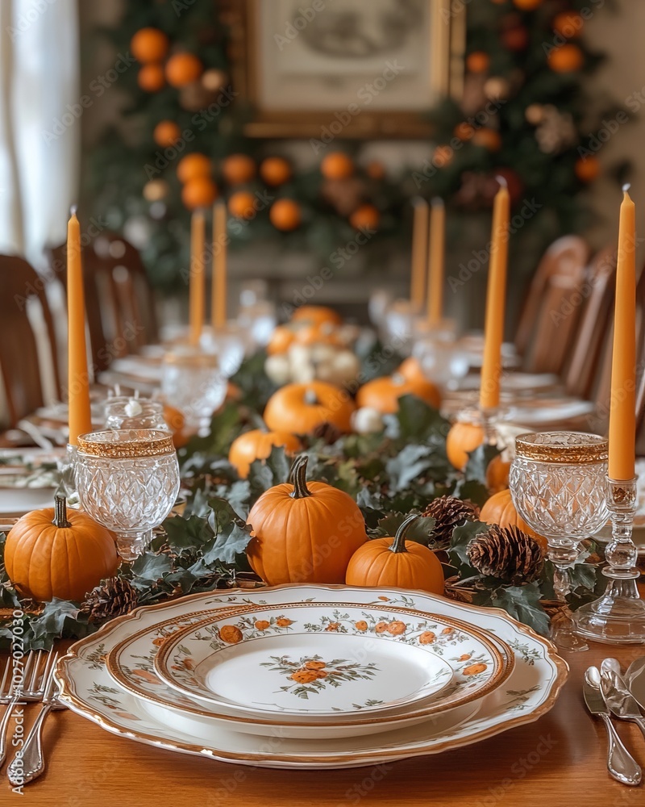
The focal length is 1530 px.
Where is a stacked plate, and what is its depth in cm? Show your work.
Location: (311, 674)
Opposite edges: (57, 674), (565, 674)
Span in pixels = 565 − 57 = 508 px
Physical span ≈ 32.1 cm
Depth = focal length × physical span / span in pixels = 1530 × 32.1 / 508 = 96.7 cm
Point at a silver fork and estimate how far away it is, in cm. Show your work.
Location: (34, 739)
Opposite edges: (18, 784), (56, 654)
Span in pixels = √((56 − 18)² + (784 − 654)²) = 135 px
Physical span ≈ 8.0 cm
Depth = focal length × physical span / span in pixels = 1530 × 8.0 / 135 = 90.7 cm
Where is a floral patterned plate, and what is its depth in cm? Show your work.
Location: (282, 750)
Opposite edges: (60, 685), (560, 685)
Span in pixels = 560 − 60 = 500 px
Physical span ≈ 30.2 cm
Depth = focal length × physical span / span in pixels = 1530 × 30.2 / 500 = 92.4 cm
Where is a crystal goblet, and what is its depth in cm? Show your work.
Location: (560, 503)
Opposite edges: (557, 432), (568, 648)
Span in pixels = √((568 − 557)² + (648 − 432)²) = 216 px
Physical span ≈ 15.3 cm
Depth = focal length × physical span / span in pixels = 1530 × 15.3 / 216 = 108.4 cm
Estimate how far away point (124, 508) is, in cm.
113.1
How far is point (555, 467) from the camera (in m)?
1.073
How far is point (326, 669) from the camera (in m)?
0.988
